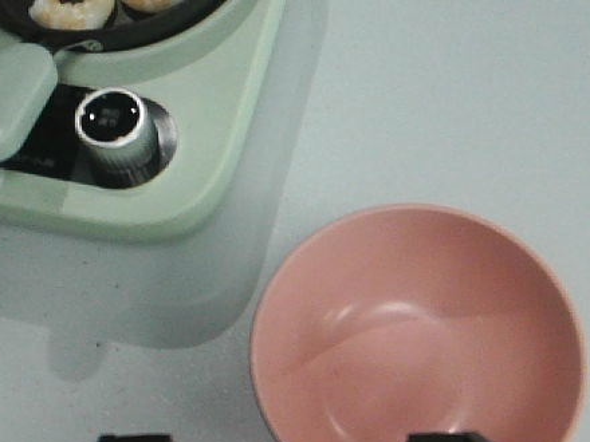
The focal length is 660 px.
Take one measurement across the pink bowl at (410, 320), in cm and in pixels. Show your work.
True size ≈ 13.3 cm
Edges: (257, 399), (569, 306)
Size in pixels = √((569 − 257)² + (399 − 306)²) = 326 px
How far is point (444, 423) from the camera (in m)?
0.30
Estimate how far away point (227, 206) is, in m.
0.36
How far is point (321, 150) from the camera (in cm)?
37.2
